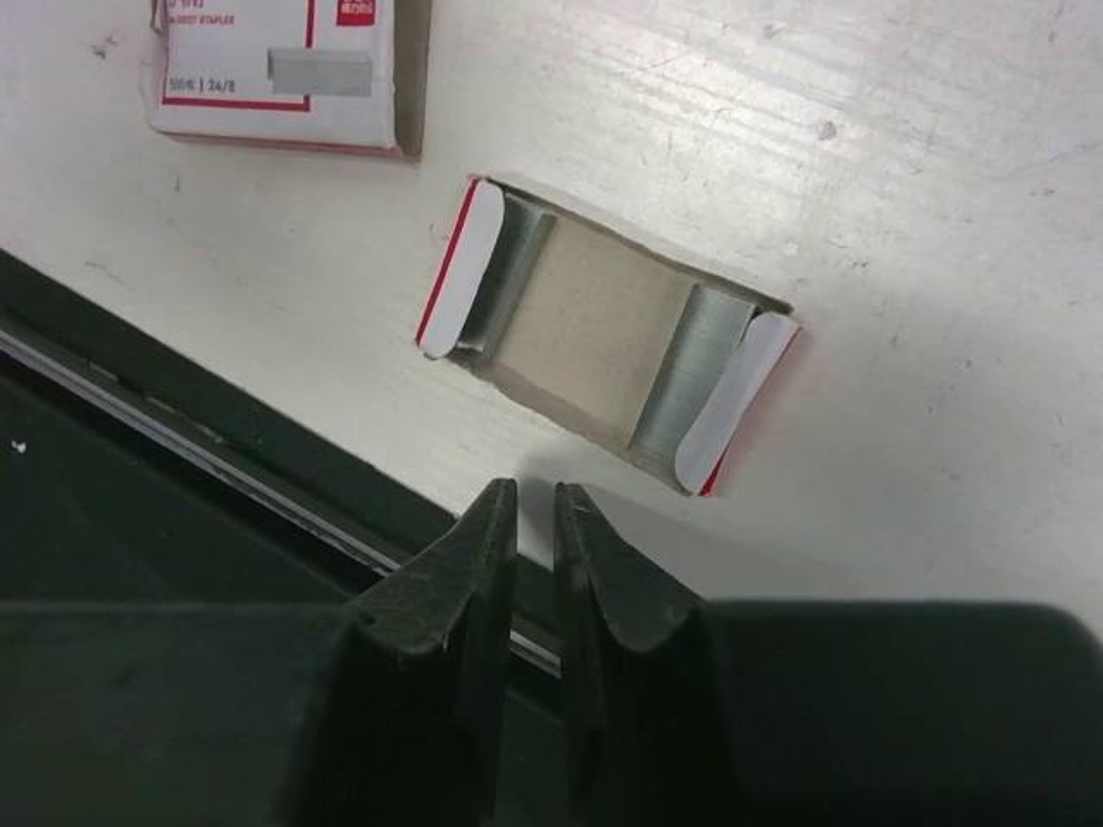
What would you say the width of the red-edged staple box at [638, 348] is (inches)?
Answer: It measures about 1.6 inches.
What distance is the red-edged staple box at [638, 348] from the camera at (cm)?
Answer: Around 13.8 centimetres.
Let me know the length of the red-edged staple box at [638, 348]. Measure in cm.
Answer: around 6.6 centimetres
